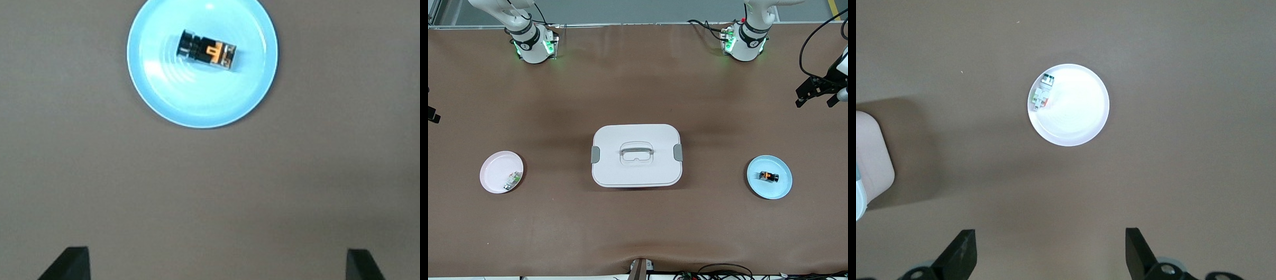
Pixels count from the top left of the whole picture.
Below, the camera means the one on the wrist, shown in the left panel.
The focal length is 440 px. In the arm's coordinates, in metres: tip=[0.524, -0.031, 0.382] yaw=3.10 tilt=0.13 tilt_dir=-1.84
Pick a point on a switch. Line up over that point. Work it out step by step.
Switch: pixel (209, 51)
Where the gripper would land: (229, 169)
Offset right in the image ~ -0.020 m
Offset up in the image ~ 0.144 m
Image right, in the arm's axes = (cos(yaw), sin(yaw)) = (cos(3.10), sin(3.10)) = (-0.999, 0.042)
Image up, in the arm's axes = (-sin(yaw), cos(yaw)) = (-0.042, -0.999)
Move = offset right * image right + offset up * image up = -0.020 * (-0.999, 0.042) + 0.144 * (-0.042, -0.999) = (0.014, -0.145) m
New position = tip + move = (0.524, -0.031) + (0.014, -0.145) = (0.538, -0.176) m
Length of the move = sqrt(0.014**2 + (-0.145)**2) = 0.146 m
Lined up before moving (within 0.02 m)? 0.146 >= 0.02, so no
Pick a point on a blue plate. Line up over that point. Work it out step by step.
Blue plate: pixel (202, 103)
Where the gripper would land: (229, 169)
Offset right in the image ~ -0.032 m
Offset up in the image ~ 0.085 m
Image right, in the arm's axes = (cos(yaw), sin(yaw)) = (cos(3.10), sin(3.10)) = (-0.999, 0.042)
Image up, in the arm's axes = (-sin(yaw), cos(yaw)) = (-0.042, -0.999)
Move = offset right * image right + offset up * image up = -0.032 * (-0.999, 0.042) + 0.085 * (-0.042, -0.999) = (0.028, -0.086) m
New position = tip + move = (0.524, -0.031) + (0.028, -0.086) = (0.552, -0.117) m
Length of the move = sqrt(0.028**2 + (-0.086)**2) = 0.090 m
Lined up before moving (within 0.02 m)? 0.090 >= 0.02, so no
